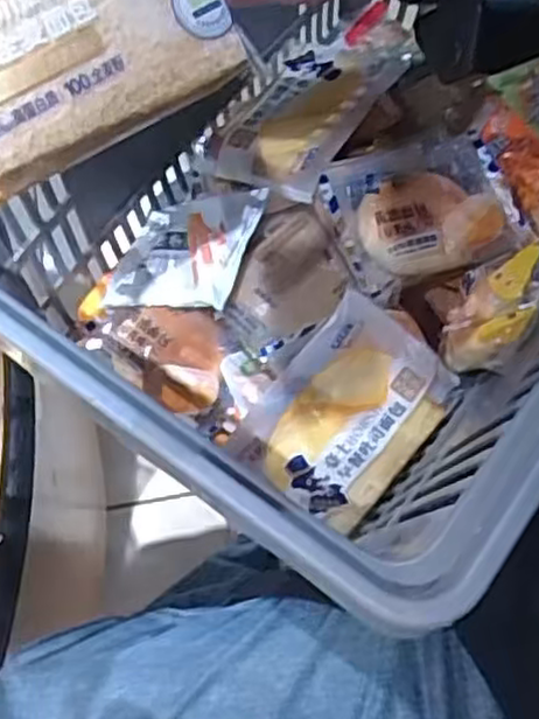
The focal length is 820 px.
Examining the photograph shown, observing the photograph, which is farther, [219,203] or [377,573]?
[219,203]

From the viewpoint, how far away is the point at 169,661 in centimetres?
50.6

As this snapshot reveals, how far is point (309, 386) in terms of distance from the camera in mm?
512

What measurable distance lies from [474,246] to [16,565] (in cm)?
38.5

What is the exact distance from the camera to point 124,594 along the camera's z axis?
3.548ft

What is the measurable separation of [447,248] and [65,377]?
29.2 cm

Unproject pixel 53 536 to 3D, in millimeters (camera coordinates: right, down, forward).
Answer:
(-279, 227, 1042)

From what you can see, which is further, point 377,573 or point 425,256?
point 425,256

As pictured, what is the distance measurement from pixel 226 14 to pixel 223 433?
0.331 m

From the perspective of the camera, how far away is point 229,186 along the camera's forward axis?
56.7cm

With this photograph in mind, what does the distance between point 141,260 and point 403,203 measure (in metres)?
0.176

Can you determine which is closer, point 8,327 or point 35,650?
point 8,327

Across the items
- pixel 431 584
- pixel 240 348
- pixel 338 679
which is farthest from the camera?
pixel 240 348

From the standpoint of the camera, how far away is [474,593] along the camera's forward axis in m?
0.300

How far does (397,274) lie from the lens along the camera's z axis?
528mm

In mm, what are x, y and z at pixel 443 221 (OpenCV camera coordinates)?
(112, -90, 532)

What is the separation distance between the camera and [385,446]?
1.693 feet

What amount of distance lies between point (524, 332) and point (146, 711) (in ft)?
1.003

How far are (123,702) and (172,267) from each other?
26.8cm

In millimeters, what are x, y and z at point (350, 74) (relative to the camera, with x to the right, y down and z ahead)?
(57, -202, 576)

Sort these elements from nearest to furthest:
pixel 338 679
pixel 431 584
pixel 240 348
pixel 431 584 → pixel 338 679 → pixel 240 348

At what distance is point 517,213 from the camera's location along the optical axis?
55.0cm

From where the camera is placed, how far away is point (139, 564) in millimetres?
1091
